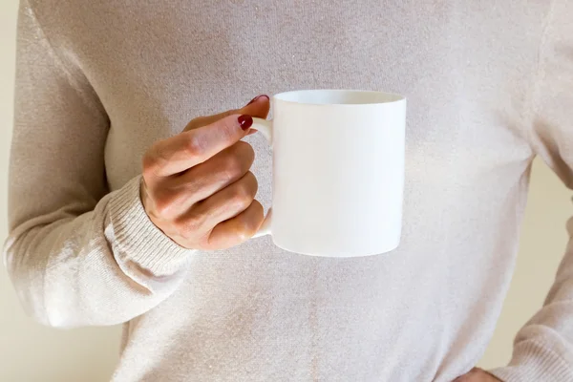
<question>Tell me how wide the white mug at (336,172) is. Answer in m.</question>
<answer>0.076</answer>
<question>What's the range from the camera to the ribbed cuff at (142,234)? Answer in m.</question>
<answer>0.665</answer>
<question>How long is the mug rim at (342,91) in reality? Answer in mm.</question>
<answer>82</answer>
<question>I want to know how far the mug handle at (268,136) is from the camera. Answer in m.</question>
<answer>0.592</answer>
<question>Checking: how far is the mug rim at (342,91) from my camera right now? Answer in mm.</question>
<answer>629</answer>
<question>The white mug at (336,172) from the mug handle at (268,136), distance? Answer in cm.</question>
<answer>5.3</answer>
